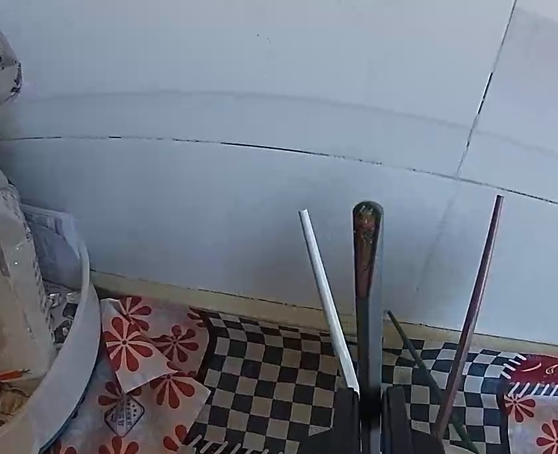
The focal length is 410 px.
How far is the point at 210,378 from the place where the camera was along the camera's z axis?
29.8 centimetres

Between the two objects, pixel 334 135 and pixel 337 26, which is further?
pixel 334 135

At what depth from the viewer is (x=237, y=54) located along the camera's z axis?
0.605ft

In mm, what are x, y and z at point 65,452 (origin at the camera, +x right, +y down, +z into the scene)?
(-165, 148, 236)

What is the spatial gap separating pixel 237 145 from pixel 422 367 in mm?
210

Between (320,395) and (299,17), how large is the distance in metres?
0.25

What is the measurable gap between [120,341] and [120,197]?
9.4cm

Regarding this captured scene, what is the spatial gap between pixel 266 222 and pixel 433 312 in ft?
0.43

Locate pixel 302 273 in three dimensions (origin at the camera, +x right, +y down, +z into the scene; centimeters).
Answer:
(1.5, 3.1, 27.1)

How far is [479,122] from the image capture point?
0.572 feet

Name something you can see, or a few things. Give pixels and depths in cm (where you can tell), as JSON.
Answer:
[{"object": "white chopstick", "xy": [325, 294]}, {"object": "decorated handle", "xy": [369, 267]}, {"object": "maroon chopstick", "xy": [475, 307]}, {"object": "white bowl", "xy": [65, 401], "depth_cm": 21.2}]

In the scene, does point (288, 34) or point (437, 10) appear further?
point (288, 34)

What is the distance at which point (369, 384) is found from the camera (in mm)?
114

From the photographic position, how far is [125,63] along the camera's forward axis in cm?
19.8

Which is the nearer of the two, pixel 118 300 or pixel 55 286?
pixel 55 286

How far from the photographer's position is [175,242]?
278 millimetres

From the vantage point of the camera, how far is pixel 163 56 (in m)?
0.19

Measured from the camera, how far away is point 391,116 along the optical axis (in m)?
0.19
